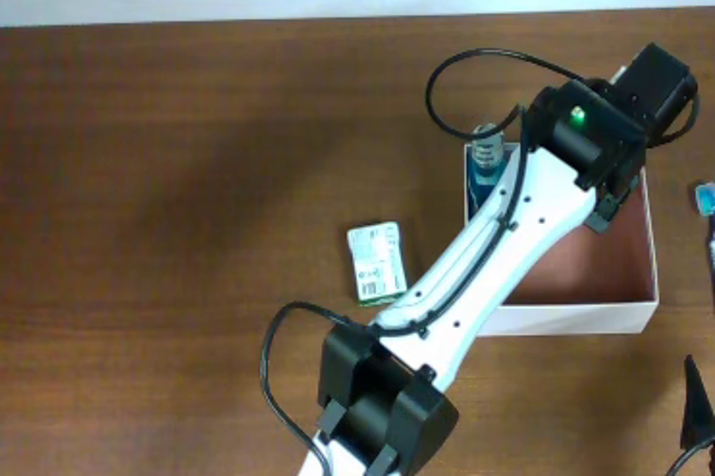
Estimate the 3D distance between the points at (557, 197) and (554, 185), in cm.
0.9
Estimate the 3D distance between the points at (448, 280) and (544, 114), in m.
0.14
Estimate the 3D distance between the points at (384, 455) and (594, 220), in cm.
29.9
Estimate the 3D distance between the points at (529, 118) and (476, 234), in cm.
10.5
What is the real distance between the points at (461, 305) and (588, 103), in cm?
16.8
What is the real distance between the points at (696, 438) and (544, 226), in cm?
24.5
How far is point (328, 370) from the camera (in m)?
0.61
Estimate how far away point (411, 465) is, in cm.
61.3
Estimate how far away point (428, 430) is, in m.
0.57
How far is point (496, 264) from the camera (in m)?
0.59
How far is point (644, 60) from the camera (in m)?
0.67
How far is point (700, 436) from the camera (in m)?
0.71
